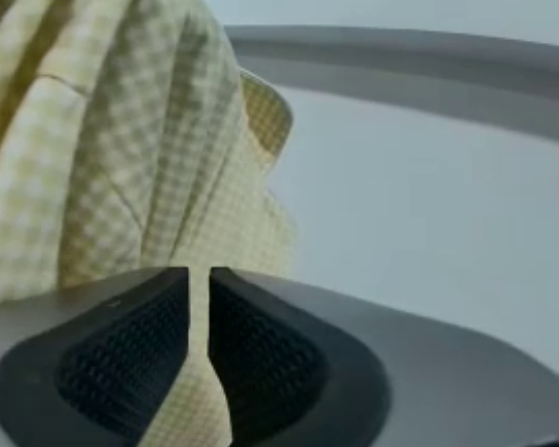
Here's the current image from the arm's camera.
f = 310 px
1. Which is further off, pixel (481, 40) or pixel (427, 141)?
pixel (427, 141)
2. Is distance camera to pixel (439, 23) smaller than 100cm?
yes
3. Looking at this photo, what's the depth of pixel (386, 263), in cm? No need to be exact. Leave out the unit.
87
